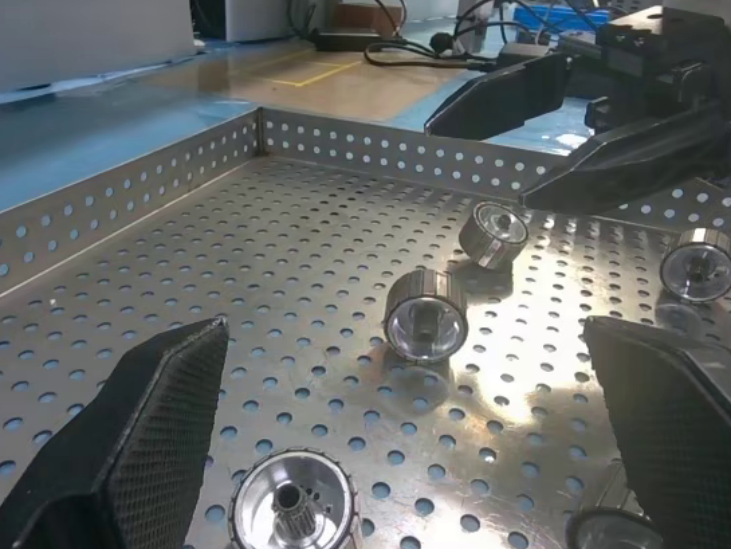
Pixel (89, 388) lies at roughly 8 inches from the camera.
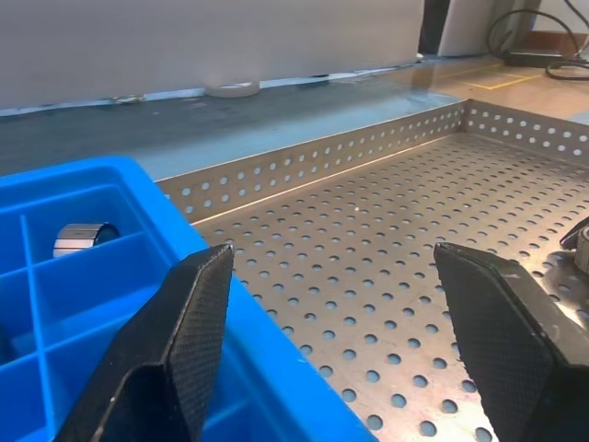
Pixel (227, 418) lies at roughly 4 inches from the camera.
